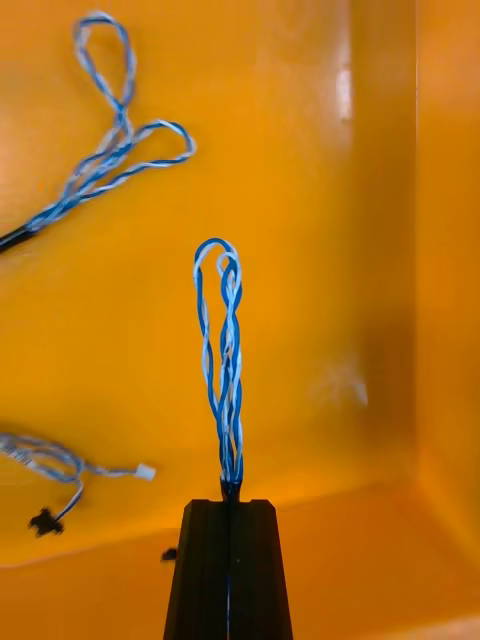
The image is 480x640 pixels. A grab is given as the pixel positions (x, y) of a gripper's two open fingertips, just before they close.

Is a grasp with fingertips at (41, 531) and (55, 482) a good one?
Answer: Yes

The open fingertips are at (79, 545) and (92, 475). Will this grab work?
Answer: No

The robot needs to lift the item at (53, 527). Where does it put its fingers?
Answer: [[43, 477], [55, 538]]

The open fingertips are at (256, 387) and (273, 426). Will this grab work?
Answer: No

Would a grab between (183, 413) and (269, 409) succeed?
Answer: Yes

